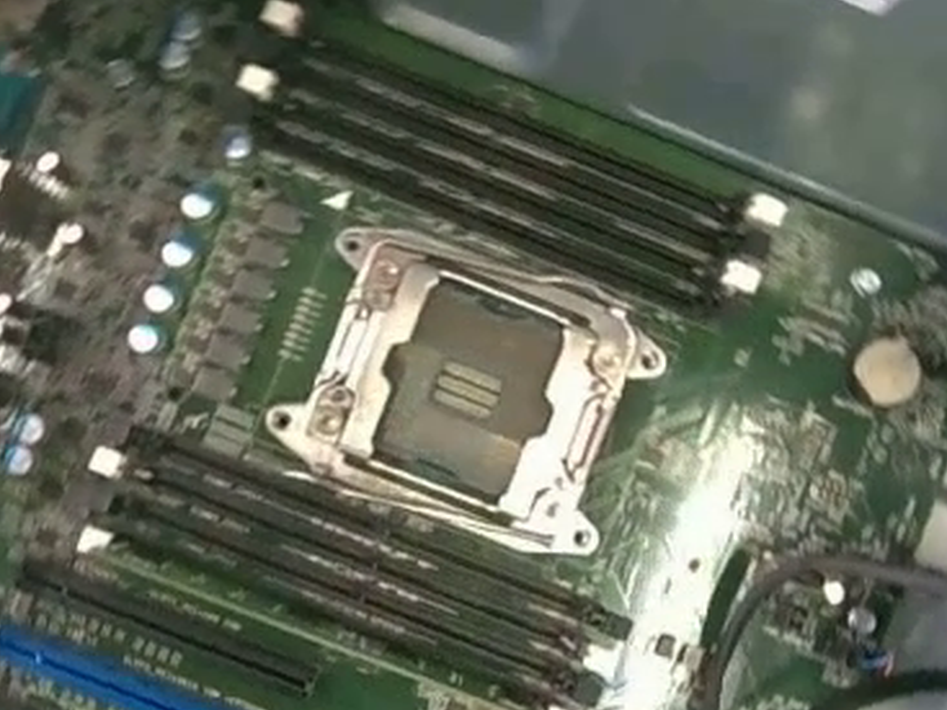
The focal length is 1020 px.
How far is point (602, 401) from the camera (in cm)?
29.9
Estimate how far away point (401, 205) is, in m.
0.30
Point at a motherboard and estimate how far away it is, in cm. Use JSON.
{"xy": [385, 414], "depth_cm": 29.8}
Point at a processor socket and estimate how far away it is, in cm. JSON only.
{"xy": [473, 380], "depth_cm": 29.9}
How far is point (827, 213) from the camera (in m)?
0.31
